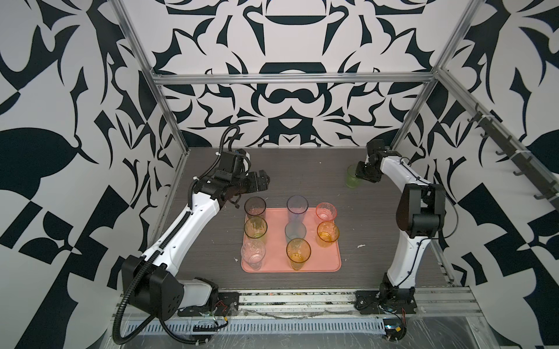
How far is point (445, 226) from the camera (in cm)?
89.6
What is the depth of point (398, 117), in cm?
114.3
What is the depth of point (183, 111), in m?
1.104
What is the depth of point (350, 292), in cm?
78.9
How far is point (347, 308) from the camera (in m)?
0.749
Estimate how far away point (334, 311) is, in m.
0.742
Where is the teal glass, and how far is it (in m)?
(293, 230), 0.872 m
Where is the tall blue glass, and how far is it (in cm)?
(296, 205), 86.0 cm
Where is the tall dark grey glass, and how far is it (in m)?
(253, 205), 0.861 m
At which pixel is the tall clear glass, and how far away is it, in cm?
(253, 254), 85.1 cm
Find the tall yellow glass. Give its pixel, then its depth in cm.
(297, 254), 85.2 cm
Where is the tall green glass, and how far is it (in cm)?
(254, 225), 85.0 cm
